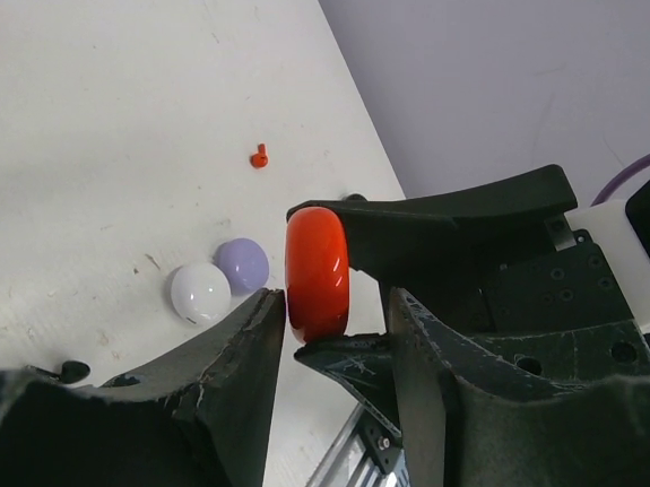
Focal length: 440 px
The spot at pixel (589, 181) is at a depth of 25.5 inches.
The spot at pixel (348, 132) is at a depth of 25.5 inches.
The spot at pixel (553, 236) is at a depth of 7.6 inches.
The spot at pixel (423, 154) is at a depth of 29.5 inches.
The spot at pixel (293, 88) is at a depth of 22.0 inches.
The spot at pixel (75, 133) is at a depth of 12.3 inches.
